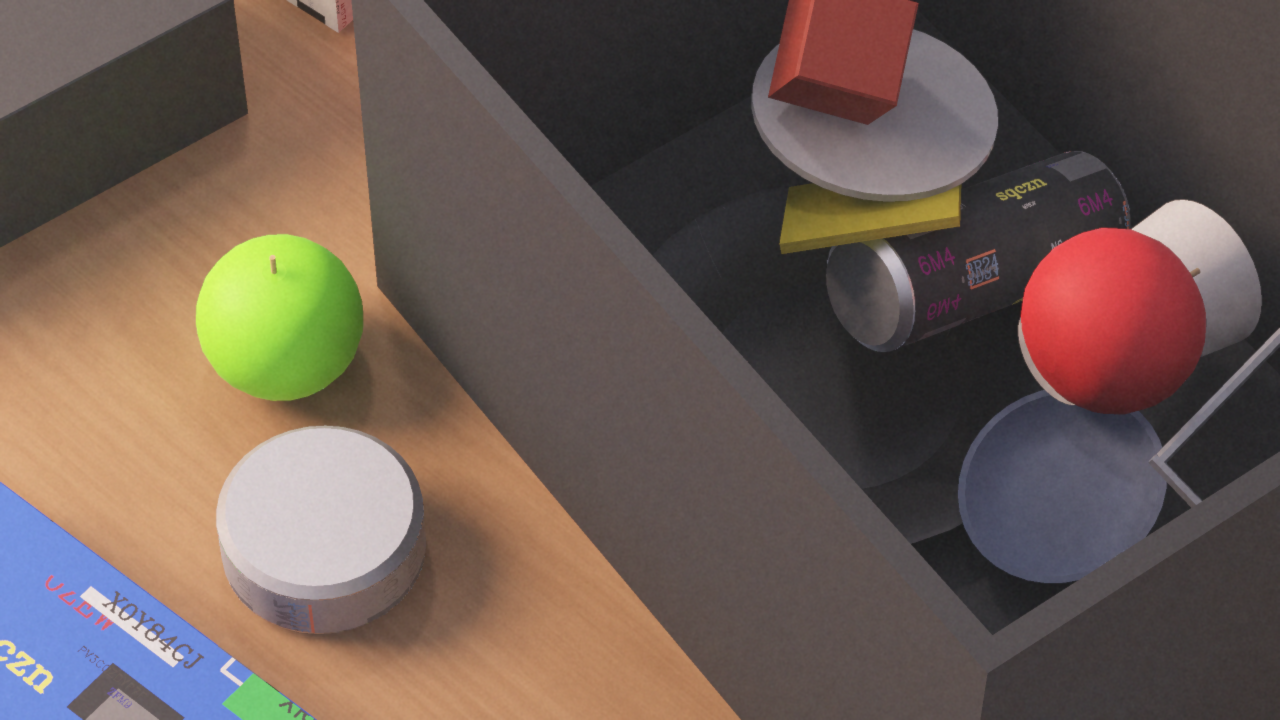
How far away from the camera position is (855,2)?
1.543 m

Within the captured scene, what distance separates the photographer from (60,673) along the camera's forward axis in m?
1.505

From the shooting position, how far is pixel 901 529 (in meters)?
1.565

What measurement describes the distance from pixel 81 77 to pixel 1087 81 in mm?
434

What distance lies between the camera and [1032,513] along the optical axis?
61.54 inches

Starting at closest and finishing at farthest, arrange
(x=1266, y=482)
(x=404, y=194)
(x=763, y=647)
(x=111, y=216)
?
(x=1266, y=482) → (x=763, y=647) → (x=404, y=194) → (x=111, y=216)

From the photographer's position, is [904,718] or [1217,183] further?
[1217,183]

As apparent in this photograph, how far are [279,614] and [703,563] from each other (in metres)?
0.186

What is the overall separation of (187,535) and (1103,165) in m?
0.418

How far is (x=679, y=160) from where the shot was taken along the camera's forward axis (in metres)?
1.700

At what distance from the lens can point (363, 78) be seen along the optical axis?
60.65 inches

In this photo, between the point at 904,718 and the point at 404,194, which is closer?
the point at 904,718

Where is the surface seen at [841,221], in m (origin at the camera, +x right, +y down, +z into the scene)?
(0.083, -0.057, 1.557)

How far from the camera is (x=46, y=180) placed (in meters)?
1.660

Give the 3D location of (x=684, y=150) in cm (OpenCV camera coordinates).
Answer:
(2.0, -9.4, 170.3)

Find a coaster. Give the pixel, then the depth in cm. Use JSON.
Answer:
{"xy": [898, 142], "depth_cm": 157.8}

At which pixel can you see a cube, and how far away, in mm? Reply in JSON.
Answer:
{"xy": [843, 56], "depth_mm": 1539}

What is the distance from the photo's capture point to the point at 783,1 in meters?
1.682

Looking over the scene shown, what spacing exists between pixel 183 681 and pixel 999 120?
46.7 centimetres
